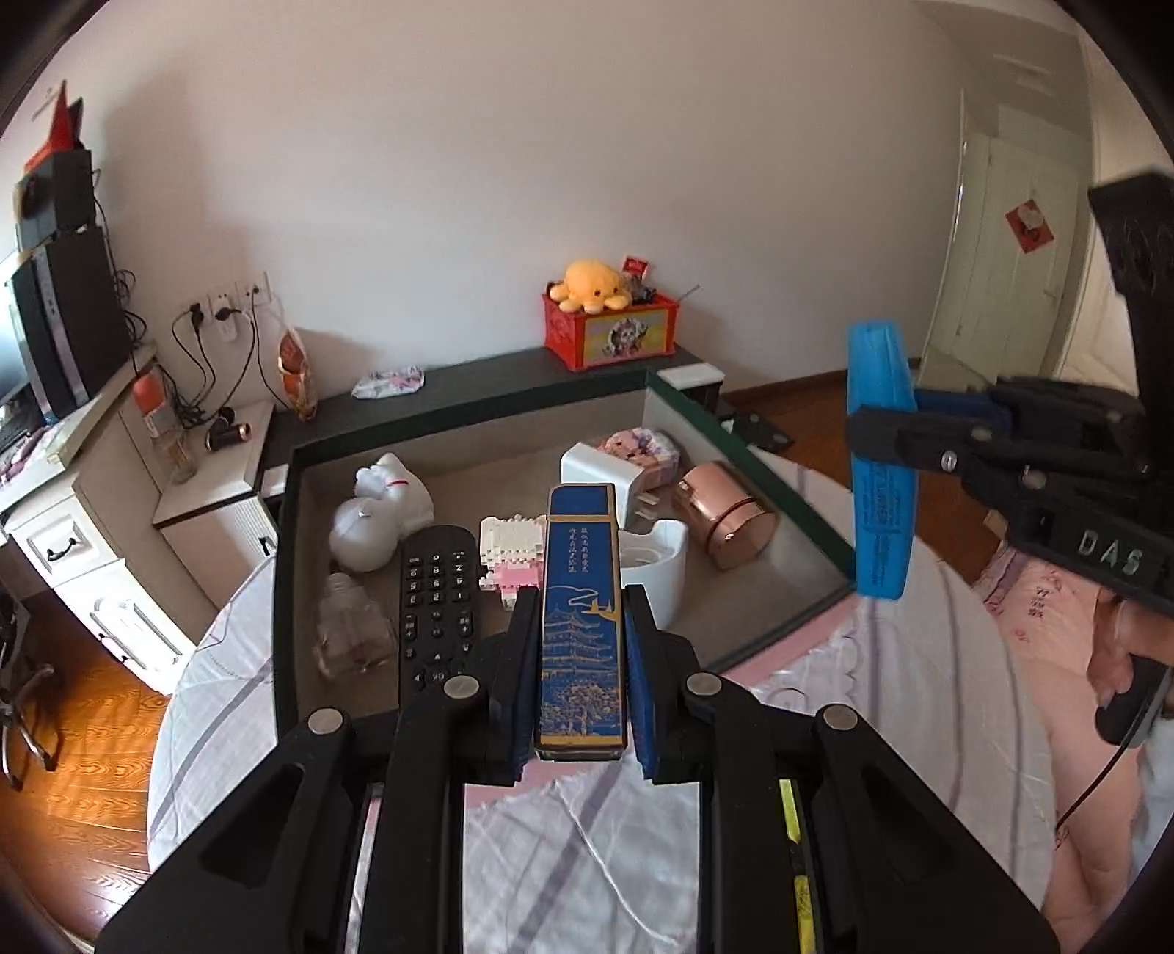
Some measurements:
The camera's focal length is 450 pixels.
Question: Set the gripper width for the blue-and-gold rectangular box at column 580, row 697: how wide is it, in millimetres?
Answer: 19 mm.

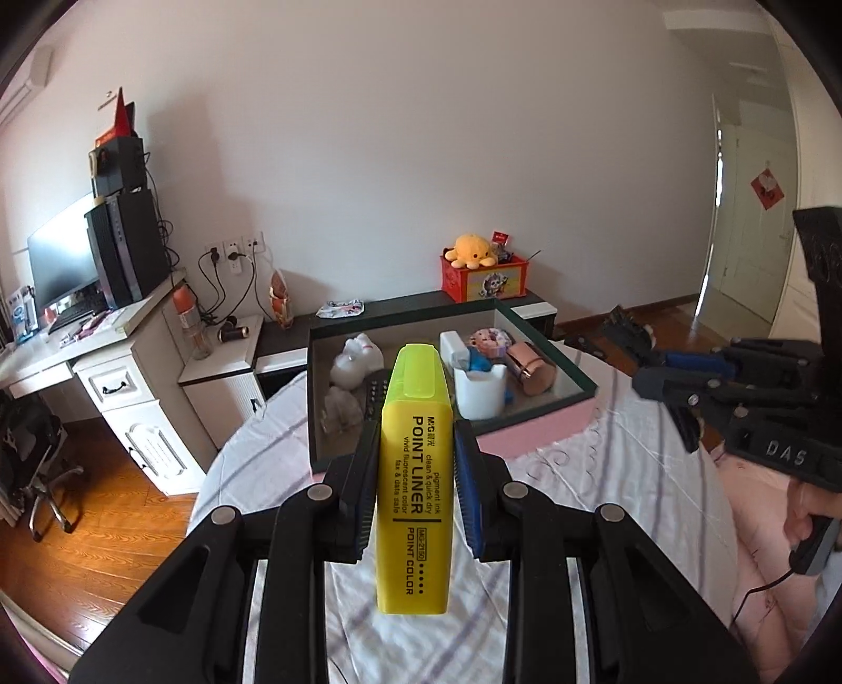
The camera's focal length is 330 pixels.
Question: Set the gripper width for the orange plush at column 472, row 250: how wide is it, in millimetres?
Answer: 189 mm.

